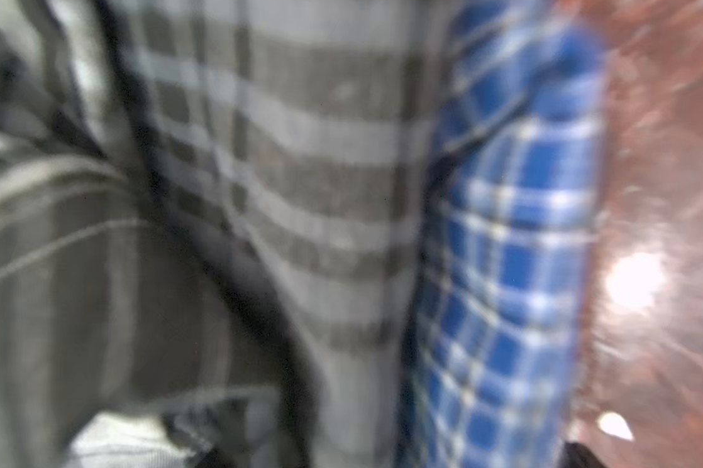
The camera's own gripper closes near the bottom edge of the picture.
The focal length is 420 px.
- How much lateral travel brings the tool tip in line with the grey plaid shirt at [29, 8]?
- left by 52 mm
